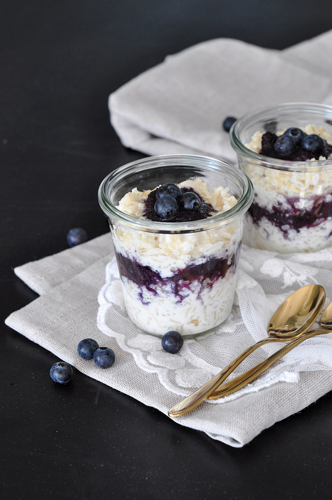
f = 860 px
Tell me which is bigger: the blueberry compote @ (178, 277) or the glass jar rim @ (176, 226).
The bigger one is the glass jar rim.
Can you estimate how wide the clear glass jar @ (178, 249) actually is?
About 74 millimeters, judging by the image.
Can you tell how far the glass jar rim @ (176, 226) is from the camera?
It's roughly 475 millimeters from the lens.
